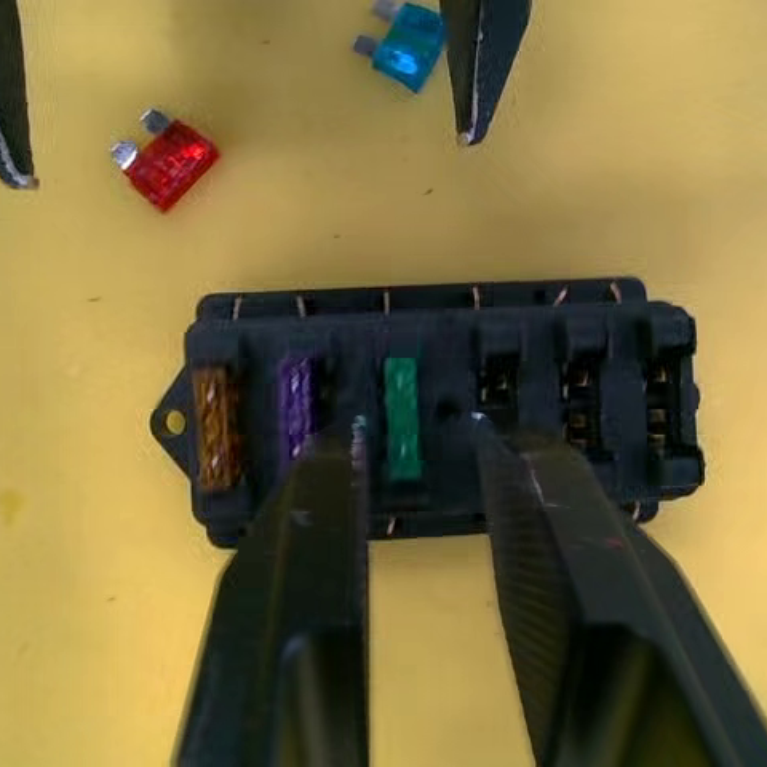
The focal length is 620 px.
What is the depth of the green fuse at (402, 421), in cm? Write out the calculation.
Actual span ≈ 2.2 cm
Edges: (398, 358), (406, 480)
Apparent span = √((406 − 398)² + (480 − 358)²) = 122 px
Distance = focal length × actual span / apparent span = 620 × 2.2 / 122 = 11.2 cm
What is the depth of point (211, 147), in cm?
13.6
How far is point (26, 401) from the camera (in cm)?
13.3
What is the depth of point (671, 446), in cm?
11.9
